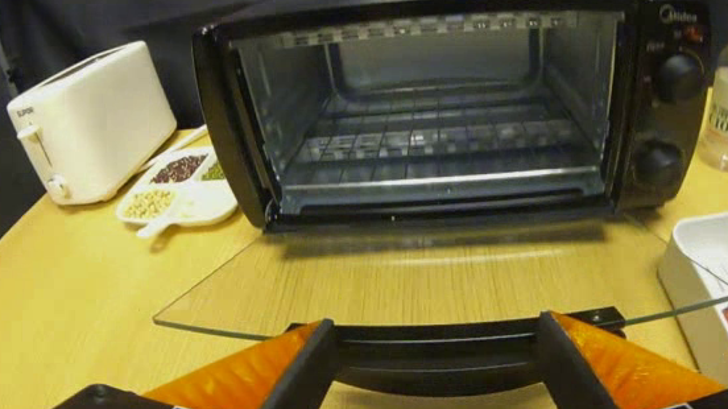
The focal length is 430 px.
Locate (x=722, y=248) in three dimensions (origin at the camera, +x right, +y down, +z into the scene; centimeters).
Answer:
(23.8, 4.5, 21.0)

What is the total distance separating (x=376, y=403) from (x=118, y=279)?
0.851 ft

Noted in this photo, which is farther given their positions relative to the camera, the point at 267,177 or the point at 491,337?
the point at 267,177

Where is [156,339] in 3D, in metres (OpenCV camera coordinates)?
(-0.155, 0.115, 0.268)

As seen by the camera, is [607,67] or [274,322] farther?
[274,322]

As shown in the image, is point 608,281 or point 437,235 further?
point 437,235

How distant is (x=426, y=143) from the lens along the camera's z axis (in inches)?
13.62

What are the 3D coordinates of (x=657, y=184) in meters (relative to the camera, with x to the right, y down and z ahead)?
(0.200, -0.010, 0.239)

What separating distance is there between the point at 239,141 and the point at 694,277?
29.9 cm

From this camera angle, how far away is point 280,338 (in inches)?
5.57

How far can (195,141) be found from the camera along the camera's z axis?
0.531m

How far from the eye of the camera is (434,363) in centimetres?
15.3

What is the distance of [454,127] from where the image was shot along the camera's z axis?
362 mm

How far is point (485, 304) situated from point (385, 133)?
0.194 m

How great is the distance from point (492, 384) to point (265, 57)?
0.891 ft

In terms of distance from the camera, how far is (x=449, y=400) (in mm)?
202

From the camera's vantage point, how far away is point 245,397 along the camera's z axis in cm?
10.2

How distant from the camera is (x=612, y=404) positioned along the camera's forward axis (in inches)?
3.15

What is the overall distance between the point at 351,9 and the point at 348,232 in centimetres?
19.3

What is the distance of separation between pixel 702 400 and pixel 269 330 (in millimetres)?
248

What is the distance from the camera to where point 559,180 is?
27.2 cm

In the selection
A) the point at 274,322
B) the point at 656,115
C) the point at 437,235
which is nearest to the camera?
the point at 656,115

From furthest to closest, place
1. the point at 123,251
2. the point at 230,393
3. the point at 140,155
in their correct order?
the point at 140,155
the point at 123,251
the point at 230,393
